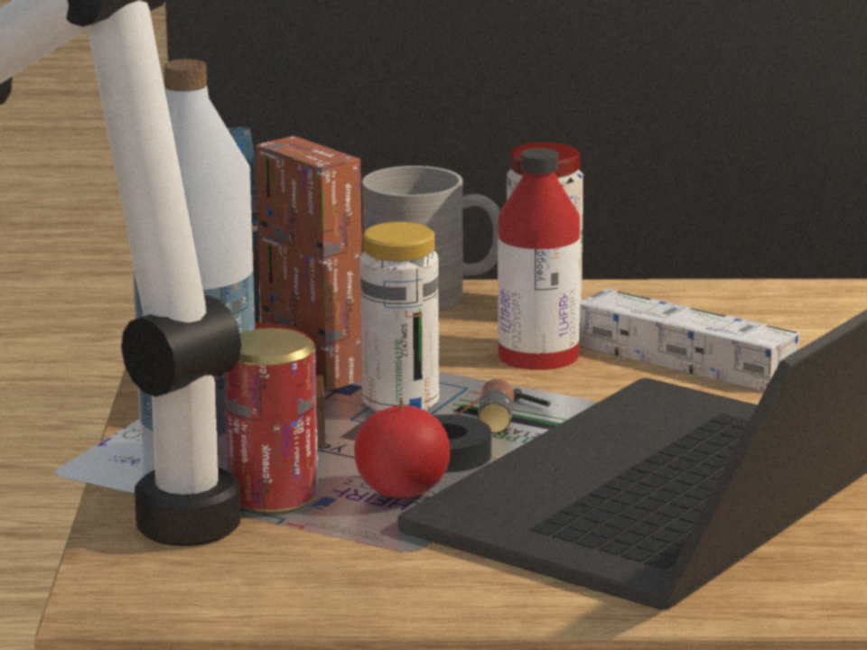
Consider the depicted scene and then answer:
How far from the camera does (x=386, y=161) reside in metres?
2.745

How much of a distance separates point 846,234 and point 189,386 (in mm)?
1000

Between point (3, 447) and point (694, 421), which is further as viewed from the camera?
point (3, 447)

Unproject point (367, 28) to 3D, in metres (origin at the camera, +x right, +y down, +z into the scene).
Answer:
(-0.064, -0.285, 2.700)

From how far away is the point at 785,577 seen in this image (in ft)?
6.334

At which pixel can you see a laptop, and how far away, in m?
(658, 475), 2.064 m

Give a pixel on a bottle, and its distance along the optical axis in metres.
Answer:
(538, 269), 2.271 metres

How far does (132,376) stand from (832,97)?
992mm

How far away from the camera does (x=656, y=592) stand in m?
1.882

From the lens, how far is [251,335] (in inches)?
80.06

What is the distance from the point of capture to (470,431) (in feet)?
6.982

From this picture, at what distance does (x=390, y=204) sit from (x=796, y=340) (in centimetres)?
37.2

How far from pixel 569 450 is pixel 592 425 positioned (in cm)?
5.3

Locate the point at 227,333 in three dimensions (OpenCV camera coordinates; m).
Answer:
(-0.144, 0.006, 1.960)

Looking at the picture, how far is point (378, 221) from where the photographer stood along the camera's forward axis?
94.90 inches

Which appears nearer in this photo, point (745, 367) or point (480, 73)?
point (745, 367)

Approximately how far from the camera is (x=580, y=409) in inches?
87.40

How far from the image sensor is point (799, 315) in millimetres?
2419

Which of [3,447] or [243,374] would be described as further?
[3,447]
